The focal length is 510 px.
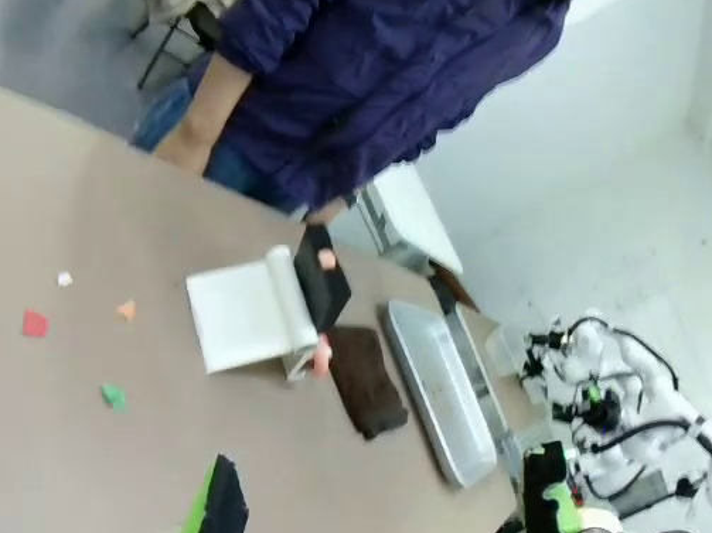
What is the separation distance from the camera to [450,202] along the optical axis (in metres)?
3.480

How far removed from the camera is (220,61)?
66.2 cm

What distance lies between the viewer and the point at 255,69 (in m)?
0.667

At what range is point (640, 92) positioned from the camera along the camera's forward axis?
2844 mm

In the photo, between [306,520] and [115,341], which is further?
[306,520]

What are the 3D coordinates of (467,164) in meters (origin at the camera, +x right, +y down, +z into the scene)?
(0.710, -0.651, 3.174)

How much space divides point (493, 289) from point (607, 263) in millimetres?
886

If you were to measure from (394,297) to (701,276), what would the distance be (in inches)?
120.73

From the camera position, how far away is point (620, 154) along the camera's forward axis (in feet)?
11.096

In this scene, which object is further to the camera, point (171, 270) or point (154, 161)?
point (154, 161)

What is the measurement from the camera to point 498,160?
320.2cm

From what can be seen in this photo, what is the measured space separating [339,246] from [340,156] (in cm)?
16.1

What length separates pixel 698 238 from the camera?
3072 millimetres

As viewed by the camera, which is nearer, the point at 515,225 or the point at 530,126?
the point at 530,126

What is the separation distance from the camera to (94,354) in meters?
0.361

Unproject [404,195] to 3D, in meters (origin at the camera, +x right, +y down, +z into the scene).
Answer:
(0.149, -0.220, 1.579)

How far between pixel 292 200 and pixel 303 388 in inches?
15.65

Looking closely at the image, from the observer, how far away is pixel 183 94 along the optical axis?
777mm

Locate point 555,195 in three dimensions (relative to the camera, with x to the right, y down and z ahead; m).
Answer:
(1.503, -0.545, 3.655)

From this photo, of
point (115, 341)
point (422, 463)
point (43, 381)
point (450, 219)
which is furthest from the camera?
point (450, 219)

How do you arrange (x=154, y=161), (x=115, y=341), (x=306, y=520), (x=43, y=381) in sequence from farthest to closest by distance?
1. (x=154, y=161)
2. (x=306, y=520)
3. (x=115, y=341)
4. (x=43, y=381)

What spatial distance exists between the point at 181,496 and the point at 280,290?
0.221m

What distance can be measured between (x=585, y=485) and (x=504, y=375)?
0.643 metres
